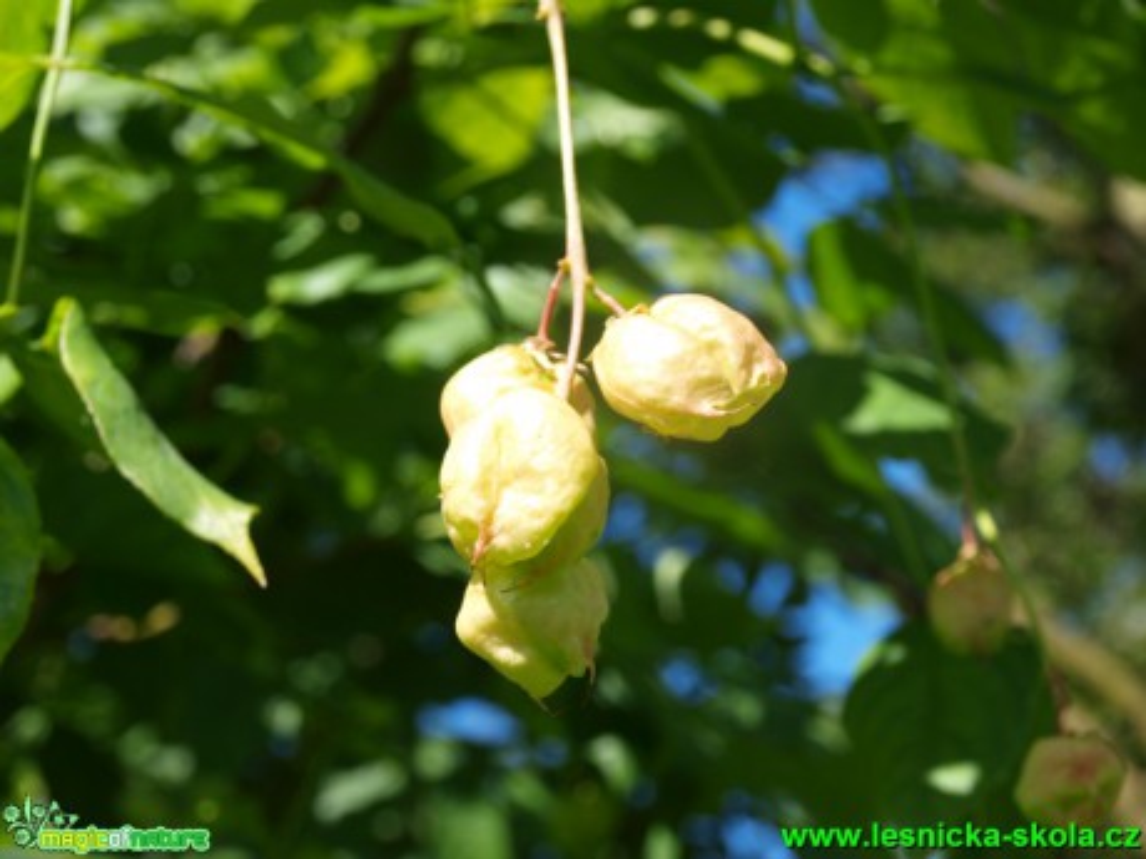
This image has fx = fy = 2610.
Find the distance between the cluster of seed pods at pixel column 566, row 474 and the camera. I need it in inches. 15 in.
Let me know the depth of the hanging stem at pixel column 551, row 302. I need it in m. I'd say 0.42 m.
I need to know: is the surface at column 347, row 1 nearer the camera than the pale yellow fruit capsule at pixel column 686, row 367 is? no
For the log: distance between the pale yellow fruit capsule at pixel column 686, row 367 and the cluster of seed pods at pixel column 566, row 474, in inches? The distance is about 1 in.
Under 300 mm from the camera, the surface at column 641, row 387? no
